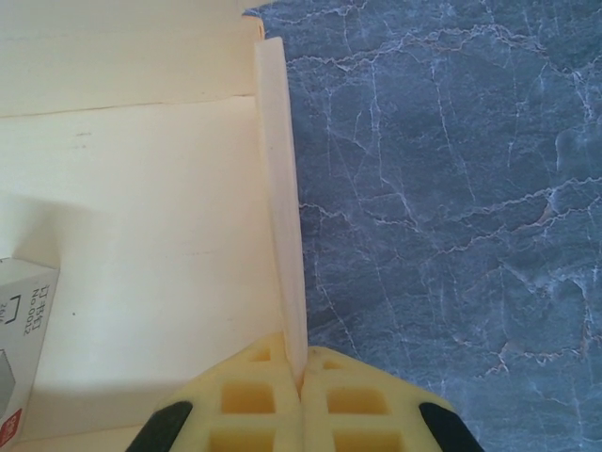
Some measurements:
* **the flat base panel seen at (142, 217) to the surface at (102, 386) dist:** 5 cm
* **distance camera to the flat base panel seen at (142, 217):** 12 cm
* **depth of the surface at (134, 237):** 12 cm
